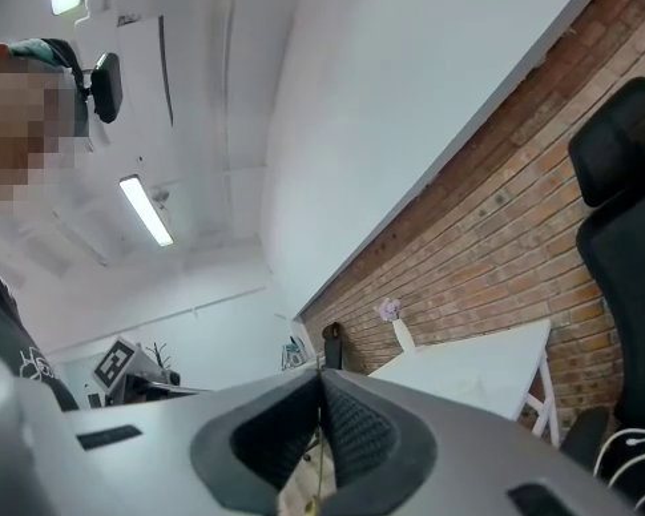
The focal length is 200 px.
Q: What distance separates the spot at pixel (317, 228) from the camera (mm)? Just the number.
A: 1600
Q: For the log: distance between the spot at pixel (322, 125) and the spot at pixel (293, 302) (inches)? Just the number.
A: 90.6
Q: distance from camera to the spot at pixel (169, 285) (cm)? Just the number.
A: 297.4
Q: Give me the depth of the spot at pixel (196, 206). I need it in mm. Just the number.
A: 2535
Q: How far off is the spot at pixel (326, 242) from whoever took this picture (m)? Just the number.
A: 1.522
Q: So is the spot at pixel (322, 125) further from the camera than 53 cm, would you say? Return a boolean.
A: true
